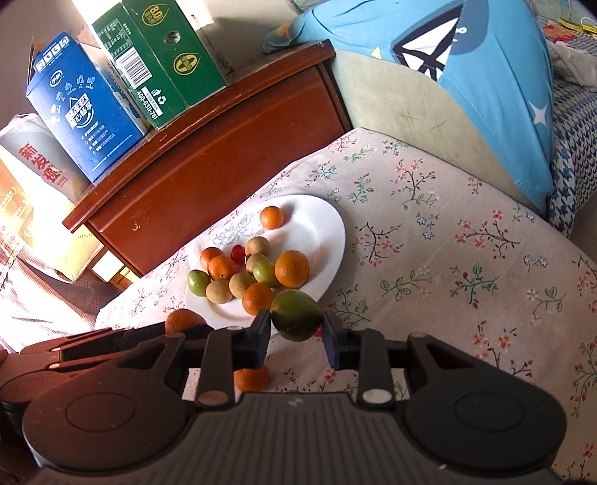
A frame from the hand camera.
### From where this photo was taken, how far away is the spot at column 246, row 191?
43.0 centimetres

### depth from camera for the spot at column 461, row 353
6.9 centimetres

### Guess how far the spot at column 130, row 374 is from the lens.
5.8 centimetres

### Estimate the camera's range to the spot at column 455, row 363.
6.7 centimetres

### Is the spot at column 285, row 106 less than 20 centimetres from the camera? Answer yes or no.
no

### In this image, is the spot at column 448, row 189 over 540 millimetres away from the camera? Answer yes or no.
no

